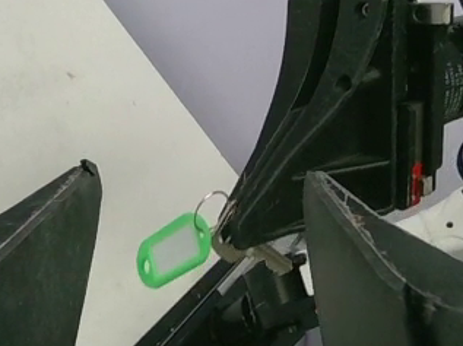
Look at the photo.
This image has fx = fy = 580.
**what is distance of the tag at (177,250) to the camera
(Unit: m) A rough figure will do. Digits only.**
0.24

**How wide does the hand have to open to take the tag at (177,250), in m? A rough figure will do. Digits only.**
0.02

